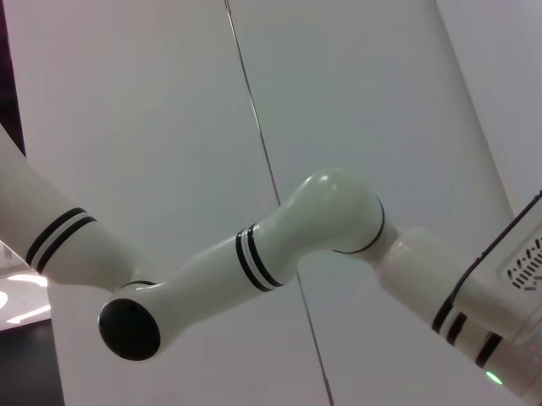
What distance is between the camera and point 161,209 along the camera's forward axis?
0.819 m

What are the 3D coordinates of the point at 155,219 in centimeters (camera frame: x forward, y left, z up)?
(81.5, 19.3, -2.4)

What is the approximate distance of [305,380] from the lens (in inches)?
30.67

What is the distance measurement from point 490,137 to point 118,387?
27.64 inches

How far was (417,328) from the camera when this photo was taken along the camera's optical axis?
31.35 inches

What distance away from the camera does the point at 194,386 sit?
0.775m

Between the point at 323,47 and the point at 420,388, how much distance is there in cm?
57.0

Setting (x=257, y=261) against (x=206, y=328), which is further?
(x=206, y=328)

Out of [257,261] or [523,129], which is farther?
[523,129]

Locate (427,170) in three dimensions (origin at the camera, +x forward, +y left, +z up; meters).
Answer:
(0.841, -0.246, 0.055)

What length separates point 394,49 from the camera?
0.877 meters

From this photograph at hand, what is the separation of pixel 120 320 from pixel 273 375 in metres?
0.373

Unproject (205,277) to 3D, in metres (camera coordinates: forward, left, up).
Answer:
(0.474, 0.066, -0.067)

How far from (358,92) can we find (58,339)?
614 mm

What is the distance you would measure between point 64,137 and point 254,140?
30.7cm

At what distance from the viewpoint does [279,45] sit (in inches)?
34.46

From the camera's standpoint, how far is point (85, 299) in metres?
0.789

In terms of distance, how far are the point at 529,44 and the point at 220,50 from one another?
477 millimetres

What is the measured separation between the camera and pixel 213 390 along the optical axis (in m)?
0.775

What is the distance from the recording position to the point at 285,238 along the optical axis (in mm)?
455

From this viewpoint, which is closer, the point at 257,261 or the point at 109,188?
the point at 257,261
